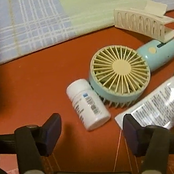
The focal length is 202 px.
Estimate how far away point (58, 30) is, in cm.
26.1
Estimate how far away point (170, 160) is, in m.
0.187
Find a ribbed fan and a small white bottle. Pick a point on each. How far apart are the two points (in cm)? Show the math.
Ribbed fan: pixel (120, 75), depth: about 19.9 cm
Small white bottle: pixel (88, 104), depth: about 18.7 cm
Offset in the image plane: about 4.1 cm
Depth offset = 19.9 - 18.7 = 1.2 cm
Straight-line distance = sqrt(offset in the image plane^2 + depth offset^2) = sqrt(4.1^2 + 1.2^2) = 4.3 cm
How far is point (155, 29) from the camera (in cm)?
23.6
